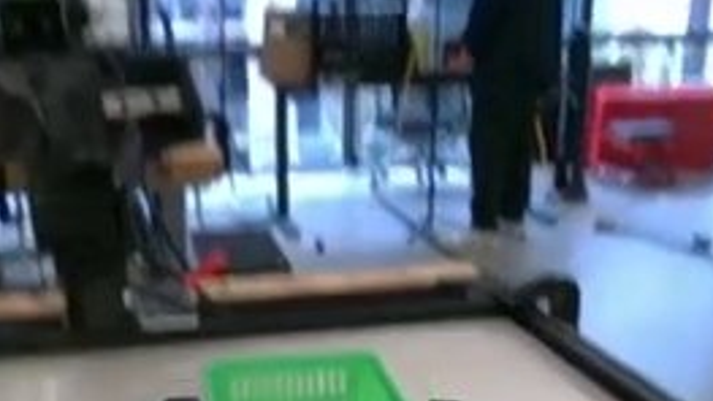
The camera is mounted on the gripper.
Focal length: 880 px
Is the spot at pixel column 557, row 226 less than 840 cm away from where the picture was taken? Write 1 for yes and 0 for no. 1
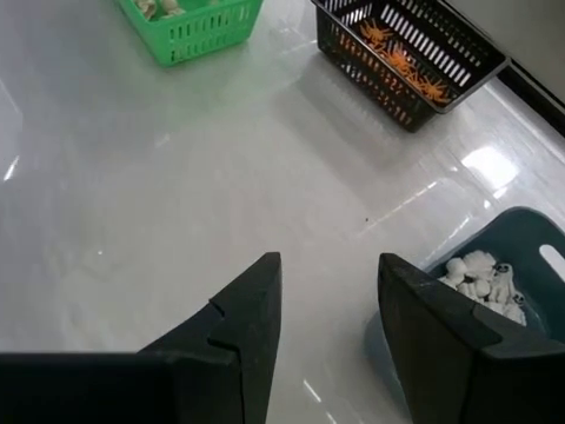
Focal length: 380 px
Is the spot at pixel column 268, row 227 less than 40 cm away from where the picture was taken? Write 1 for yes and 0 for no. 1
